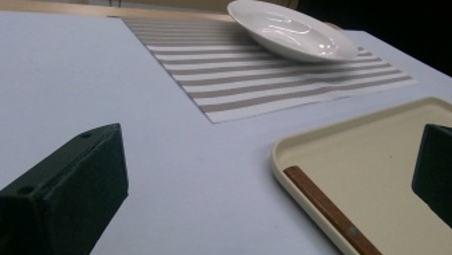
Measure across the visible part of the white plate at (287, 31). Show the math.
Physical span ≈ 20.0 cm
Edges: (226, 8), (352, 58)
Apparent span = sqrt((352 - 226)^2 + (58 - 8)^2) = 136 px
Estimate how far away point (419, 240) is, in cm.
21.1
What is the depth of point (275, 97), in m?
0.329
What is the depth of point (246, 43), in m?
0.438
